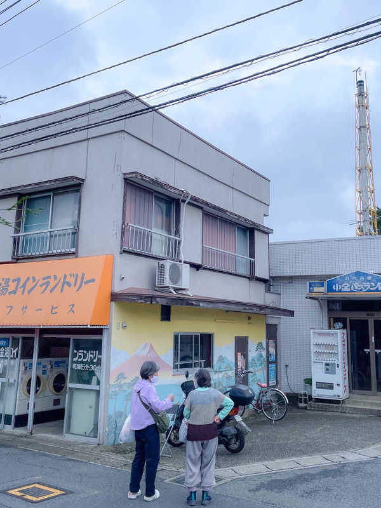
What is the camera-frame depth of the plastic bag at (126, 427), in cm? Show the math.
Edge pixels: (130, 413), (131, 442)
Real size parallel to the image plane ≈ 39.6 cm
Apparent size = √((131 − 130)² + (442 − 413)²) = 29 px
Focal length ≈ 460 px
Distance = focal length × real size / apparent size = 460 × 39.6 / 29 = 628.1 cm
